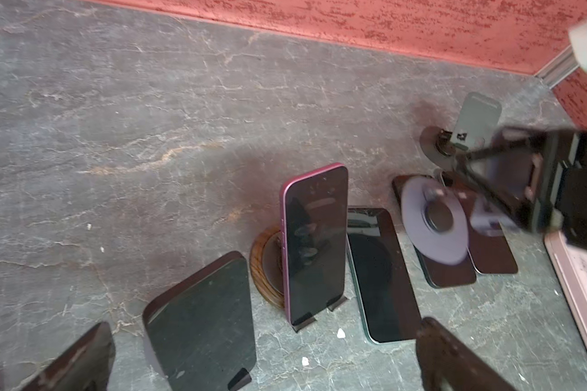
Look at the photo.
The Euclidean distance from the gripper fingertips to the pink-edged phone at [316, 240] is 190 mm.
The dark phone at [381, 273] appears at a camera distance of 363 mm.
Projected onto the approach axis, the distance from the fingertips to the empty dark stand plate at [205, 330] comes to 80 mm.
Seen from the wrist camera, the empty dark stand plate at [205, 330] is offset from the fingertips by 39 mm to the left.
